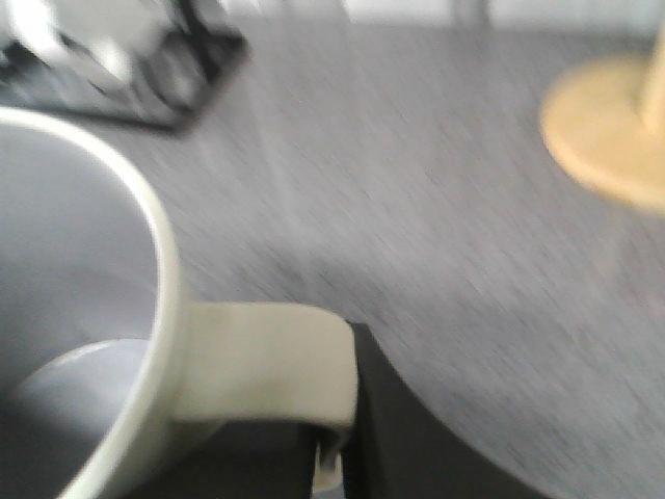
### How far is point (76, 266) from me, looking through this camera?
It's 12.7 cm away.

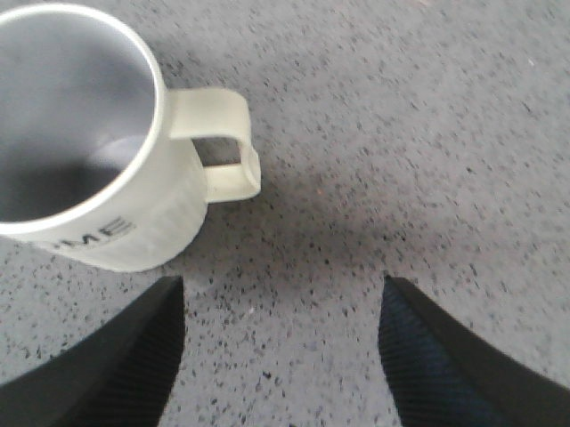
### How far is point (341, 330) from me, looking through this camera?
It's 21.2 cm away.

